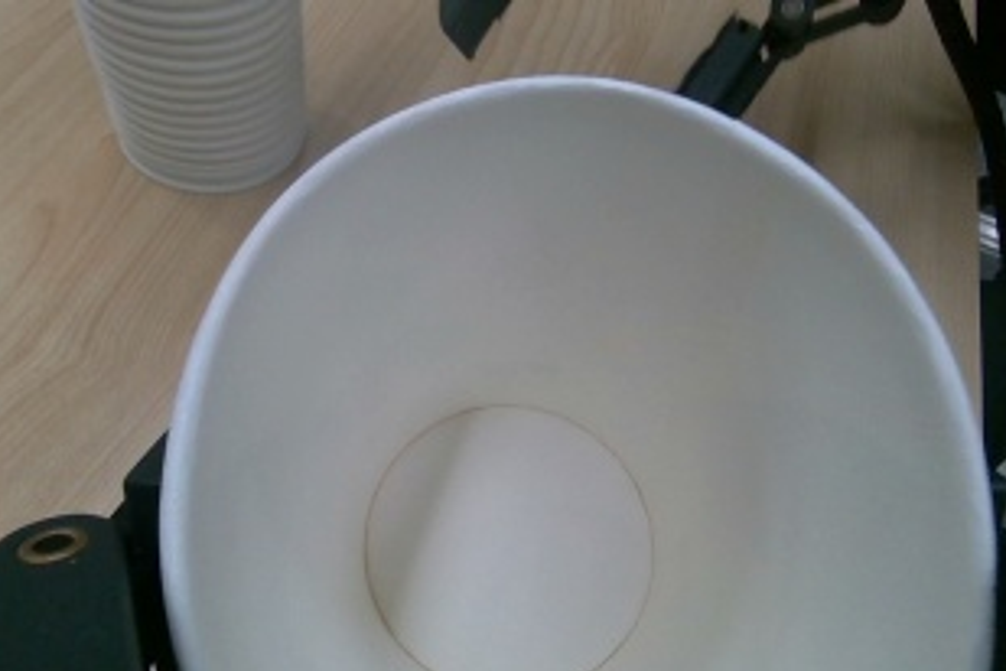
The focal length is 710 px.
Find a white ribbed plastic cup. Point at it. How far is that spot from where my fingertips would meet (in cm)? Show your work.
Where the fingertips would meet: pixel (515, 403), depth: about 11.2 cm
White ribbed plastic cup: pixel (196, 57), depth: about 21.6 cm
Ahead = object depth - fingertip depth = 21.6 - 11.2 = 10.4 cm
Right of the fingertips: about -8.9 cm
Down from the fingertips: about -10.5 cm
Total distance = sqrt(ahead^2 + right^2 + down^2) = sqrt(10.4^2 + (-8.9)^2 + (-10.5)^2) = 17.3 cm
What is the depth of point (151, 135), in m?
0.244
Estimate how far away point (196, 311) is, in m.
0.241
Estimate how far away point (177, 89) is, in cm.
22.5
